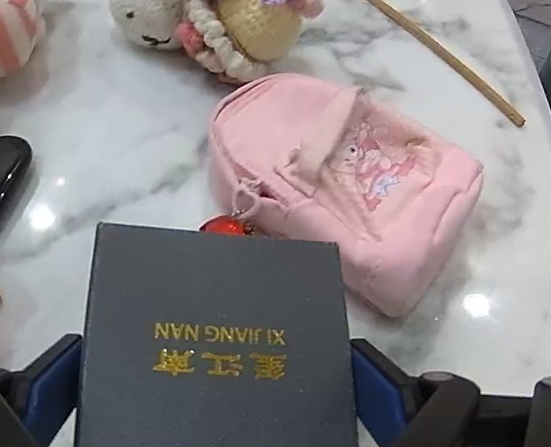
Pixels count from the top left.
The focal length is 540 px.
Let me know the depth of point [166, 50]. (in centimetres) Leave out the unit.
31.7
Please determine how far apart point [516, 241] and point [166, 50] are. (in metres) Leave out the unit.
0.231
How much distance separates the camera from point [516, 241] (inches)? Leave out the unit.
10.3
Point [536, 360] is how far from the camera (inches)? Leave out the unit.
8.7
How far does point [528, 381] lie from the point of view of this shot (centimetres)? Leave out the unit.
21.3
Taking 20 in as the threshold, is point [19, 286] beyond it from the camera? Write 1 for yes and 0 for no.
0
